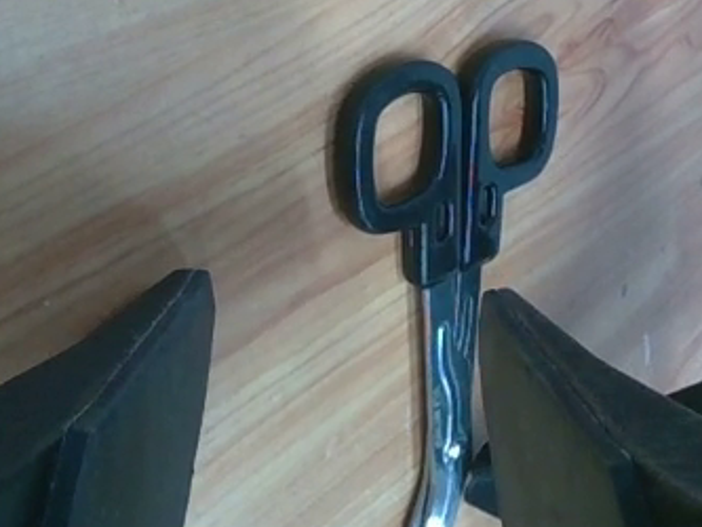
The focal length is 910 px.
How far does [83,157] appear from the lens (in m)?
0.132

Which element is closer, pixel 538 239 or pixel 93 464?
pixel 93 464

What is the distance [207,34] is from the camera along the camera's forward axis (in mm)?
140

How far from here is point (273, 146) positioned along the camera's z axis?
0.511ft

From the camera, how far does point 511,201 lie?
20.9 centimetres

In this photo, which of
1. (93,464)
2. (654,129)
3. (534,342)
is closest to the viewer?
(93,464)

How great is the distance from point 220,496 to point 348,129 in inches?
2.82

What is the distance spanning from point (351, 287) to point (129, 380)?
8.5 centimetres

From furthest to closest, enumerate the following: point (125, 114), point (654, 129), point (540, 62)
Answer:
point (654, 129) > point (540, 62) > point (125, 114)

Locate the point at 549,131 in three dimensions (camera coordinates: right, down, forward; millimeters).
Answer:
(44, -30, 202)

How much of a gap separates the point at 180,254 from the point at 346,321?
44 millimetres

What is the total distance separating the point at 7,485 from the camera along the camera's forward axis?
0.066m

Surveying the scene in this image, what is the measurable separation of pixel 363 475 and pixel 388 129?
7.6cm

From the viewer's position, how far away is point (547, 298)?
231 millimetres

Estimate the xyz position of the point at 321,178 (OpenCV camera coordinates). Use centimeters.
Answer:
(-0.5, -1.6, 16.6)

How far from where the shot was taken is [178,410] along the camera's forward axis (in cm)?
12.6

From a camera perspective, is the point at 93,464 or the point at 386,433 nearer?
the point at 93,464

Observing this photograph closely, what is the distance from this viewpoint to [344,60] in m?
0.161

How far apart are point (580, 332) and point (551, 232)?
1.44 inches

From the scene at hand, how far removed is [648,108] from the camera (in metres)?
0.240

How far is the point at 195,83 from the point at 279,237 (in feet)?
0.112

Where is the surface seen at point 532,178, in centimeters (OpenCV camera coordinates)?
(4.0, -1.9, 20.2)

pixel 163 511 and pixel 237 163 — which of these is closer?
pixel 163 511
